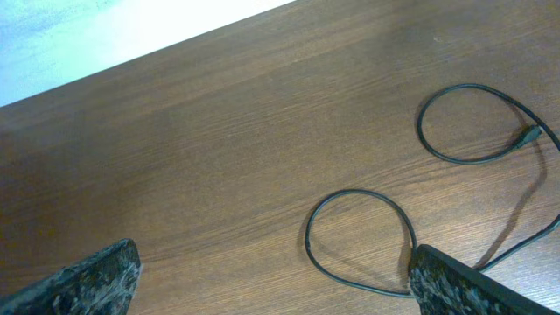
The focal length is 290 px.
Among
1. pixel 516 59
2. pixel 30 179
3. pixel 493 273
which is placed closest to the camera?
pixel 493 273

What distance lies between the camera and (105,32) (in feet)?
1.74

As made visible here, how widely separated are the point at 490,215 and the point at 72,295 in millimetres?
443

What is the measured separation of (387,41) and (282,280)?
0.43 m

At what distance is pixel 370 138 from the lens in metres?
0.43

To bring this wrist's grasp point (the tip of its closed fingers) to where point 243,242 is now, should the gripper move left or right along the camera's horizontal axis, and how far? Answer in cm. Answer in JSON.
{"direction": "left", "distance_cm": 5.3}

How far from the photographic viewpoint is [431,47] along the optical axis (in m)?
0.47

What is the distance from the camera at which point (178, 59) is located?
1.866 ft

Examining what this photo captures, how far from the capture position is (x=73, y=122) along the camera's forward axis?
562 millimetres

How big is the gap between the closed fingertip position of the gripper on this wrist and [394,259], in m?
0.33

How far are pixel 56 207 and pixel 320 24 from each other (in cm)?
58.2

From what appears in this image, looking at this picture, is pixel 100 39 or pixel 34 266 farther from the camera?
pixel 100 39

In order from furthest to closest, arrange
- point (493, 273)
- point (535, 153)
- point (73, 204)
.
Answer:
point (73, 204) → point (535, 153) → point (493, 273)

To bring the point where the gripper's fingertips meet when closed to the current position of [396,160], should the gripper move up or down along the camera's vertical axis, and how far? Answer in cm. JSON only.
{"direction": "up", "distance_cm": 3.0}

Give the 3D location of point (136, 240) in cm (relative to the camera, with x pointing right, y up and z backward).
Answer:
(-22.9, -13.0, -44.7)

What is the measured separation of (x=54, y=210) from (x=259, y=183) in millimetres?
373

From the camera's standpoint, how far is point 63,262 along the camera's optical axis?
17.97 inches

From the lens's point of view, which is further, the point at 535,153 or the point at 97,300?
the point at 535,153

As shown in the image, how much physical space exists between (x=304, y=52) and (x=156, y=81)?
295mm

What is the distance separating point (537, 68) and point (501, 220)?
0.809 ft

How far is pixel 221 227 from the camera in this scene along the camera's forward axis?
428 millimetres

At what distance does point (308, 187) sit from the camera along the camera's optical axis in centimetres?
42.5

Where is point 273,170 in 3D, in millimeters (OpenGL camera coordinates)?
(-11, -19, -447)

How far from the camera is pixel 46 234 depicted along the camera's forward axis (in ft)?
1.58

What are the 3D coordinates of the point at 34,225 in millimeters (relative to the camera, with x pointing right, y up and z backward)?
(-431, -118, -492)

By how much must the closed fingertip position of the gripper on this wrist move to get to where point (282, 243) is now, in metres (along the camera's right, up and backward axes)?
(0.003, -0.088, -0.308)

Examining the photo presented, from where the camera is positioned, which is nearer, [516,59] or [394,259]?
[394,259]
